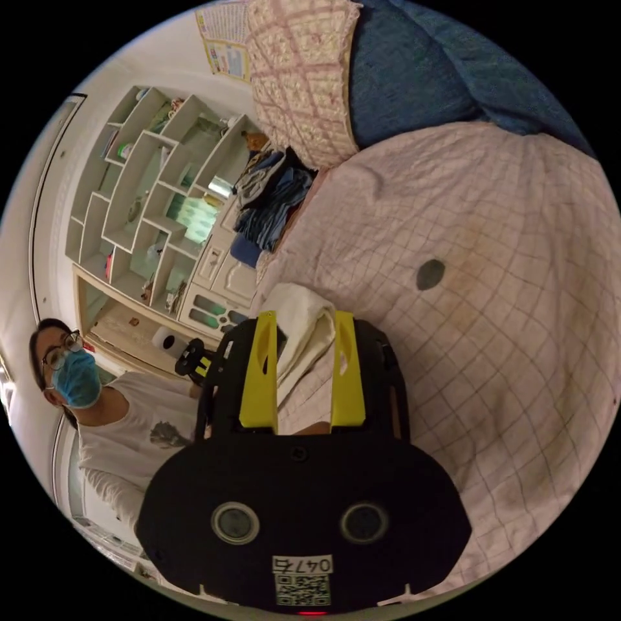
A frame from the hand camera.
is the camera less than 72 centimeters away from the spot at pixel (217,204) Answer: no
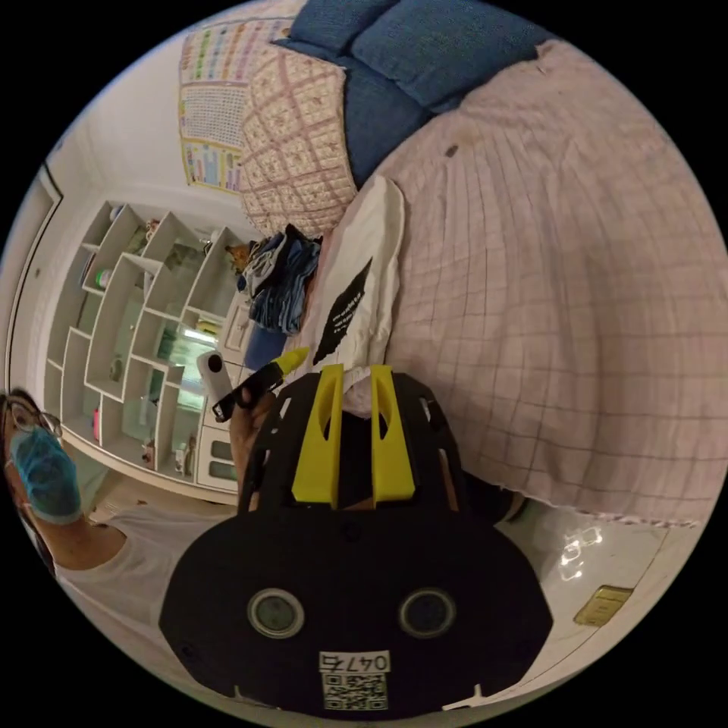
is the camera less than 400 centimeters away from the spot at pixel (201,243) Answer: yes
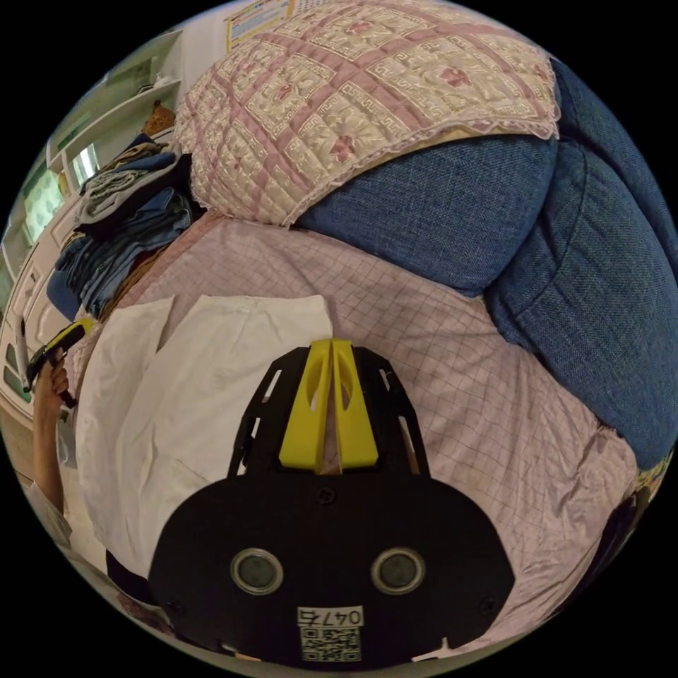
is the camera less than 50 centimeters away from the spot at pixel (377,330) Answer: yes
